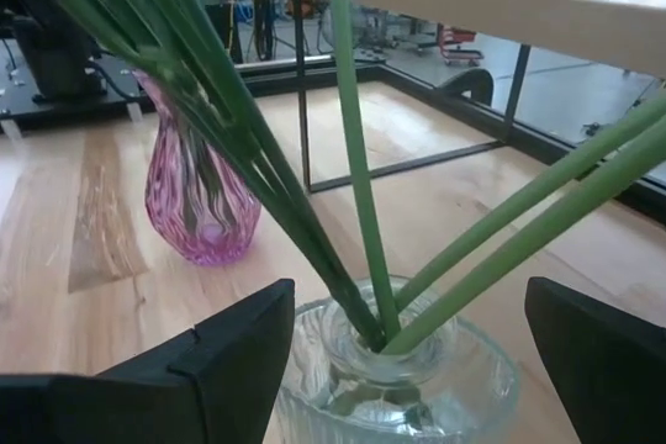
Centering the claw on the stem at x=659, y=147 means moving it 2.7 centimetres right and 4.7 centimetres up.
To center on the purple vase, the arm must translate left.
